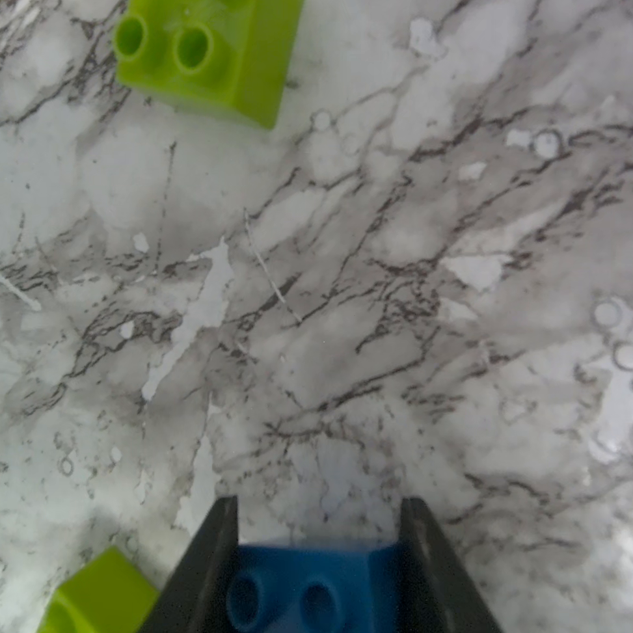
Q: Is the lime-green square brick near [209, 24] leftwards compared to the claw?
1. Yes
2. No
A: 1.
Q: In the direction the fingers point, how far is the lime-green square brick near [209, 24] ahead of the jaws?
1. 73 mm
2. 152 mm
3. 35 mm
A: 3.
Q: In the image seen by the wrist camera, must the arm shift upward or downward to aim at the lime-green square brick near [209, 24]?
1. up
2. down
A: 1.
